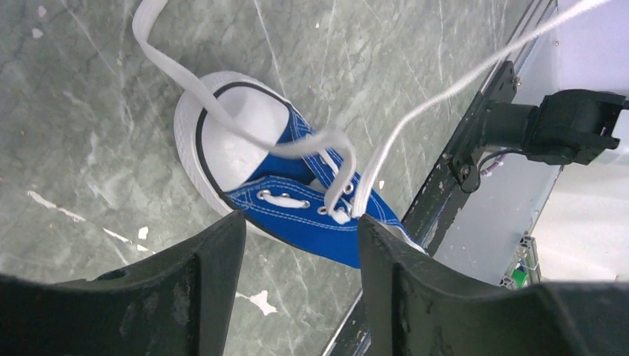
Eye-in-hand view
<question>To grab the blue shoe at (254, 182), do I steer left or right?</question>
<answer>left</answer>
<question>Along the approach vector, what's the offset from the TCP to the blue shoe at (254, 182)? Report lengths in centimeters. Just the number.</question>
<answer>4.9</answer>
